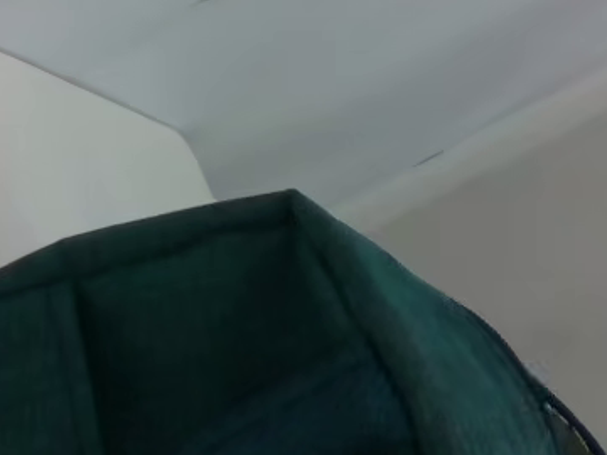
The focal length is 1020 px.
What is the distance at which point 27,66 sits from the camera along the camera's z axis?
0.60 metres

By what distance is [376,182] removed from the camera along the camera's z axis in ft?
4.23

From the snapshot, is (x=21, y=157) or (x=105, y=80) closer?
(x=21, y=157)

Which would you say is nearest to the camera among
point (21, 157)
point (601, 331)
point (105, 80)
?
point (21, 157)

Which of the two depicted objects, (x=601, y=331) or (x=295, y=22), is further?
(x=601, y=331)

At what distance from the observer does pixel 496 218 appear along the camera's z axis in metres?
1.52

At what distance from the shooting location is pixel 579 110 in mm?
1400

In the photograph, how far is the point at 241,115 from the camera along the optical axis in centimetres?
85.3

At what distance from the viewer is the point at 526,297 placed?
4.964 ft

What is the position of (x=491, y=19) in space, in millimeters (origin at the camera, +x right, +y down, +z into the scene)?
(157, -176, 876)

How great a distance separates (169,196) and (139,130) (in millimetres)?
54

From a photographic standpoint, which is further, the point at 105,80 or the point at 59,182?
the point at 105,80

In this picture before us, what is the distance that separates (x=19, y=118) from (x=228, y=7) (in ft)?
0.53

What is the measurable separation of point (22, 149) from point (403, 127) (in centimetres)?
60.6

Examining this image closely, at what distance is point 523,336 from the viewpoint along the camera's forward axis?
1515mm

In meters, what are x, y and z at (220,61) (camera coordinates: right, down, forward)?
(-0.059, -0.119, 0.725)

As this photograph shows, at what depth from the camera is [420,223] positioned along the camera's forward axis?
1531 mm

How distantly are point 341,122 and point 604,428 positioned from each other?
2.518 ft

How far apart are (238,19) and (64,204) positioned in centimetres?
18.5

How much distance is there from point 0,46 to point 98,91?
12.7cm

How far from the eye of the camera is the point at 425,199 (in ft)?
4.94

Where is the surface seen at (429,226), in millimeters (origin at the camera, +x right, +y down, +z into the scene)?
(183, -2, 1529)

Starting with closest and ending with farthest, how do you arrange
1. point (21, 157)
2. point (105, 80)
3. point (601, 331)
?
point (21, 157)
point (105, 80)
point (601, 331)
